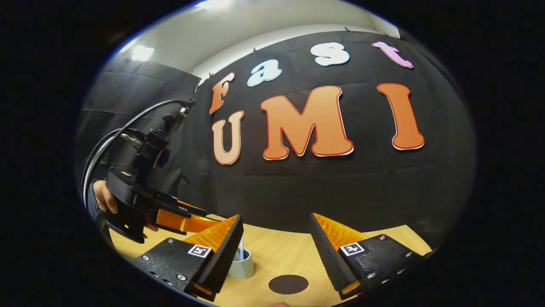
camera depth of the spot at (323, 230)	10 cm.
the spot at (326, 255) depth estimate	7 cm.
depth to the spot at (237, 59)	85 cm.
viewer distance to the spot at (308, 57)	50 cm.
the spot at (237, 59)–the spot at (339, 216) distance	139 cm.
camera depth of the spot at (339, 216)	45 cm.
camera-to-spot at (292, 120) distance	53 cm.
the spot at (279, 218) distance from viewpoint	59 cm.
